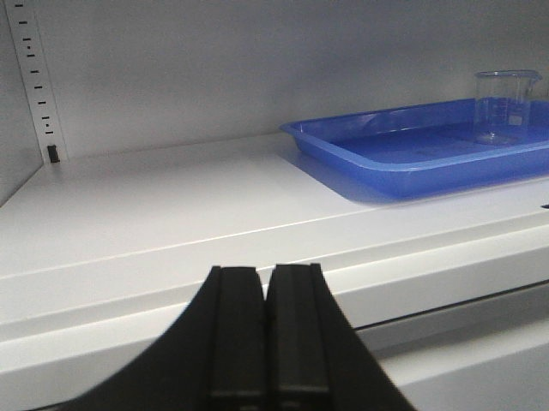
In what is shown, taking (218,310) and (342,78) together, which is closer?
(218,310)

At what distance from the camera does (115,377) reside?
0.07 metres

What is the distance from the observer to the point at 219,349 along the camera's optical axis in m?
0.08

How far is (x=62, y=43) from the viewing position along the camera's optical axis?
1.792 feet

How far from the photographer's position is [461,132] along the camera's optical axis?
1.739 feet

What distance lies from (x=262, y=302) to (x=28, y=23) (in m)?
0.57

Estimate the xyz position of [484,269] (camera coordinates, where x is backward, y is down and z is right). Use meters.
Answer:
(-0.245, 0.047, 0.125)

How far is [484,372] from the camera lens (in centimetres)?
26.0

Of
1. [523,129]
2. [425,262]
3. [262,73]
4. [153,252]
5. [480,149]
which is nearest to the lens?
[425,262]

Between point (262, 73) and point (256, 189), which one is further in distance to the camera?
point (262, 73)

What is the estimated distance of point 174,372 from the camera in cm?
6.9

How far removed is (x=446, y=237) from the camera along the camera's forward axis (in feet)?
0.87

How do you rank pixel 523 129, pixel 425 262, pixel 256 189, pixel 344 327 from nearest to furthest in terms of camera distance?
pixel 344 327, pixel 425 262, pixel 256 189, pixel 523 129

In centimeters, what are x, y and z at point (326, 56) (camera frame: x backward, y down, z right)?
(-64.5, -19.8, 9.2)

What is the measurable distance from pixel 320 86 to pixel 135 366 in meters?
0.62

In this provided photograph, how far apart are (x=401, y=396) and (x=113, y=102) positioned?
58.2 centimetres

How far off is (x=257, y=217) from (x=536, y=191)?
210 millimetres

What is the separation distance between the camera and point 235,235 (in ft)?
0.96

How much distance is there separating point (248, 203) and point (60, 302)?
0.539ft

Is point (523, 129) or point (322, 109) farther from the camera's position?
point (322, 109)

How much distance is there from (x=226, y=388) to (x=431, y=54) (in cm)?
72.1

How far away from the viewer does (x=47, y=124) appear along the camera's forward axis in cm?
56.7

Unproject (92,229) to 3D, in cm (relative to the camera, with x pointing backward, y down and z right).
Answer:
(-32.5, 3.3, -13.2)
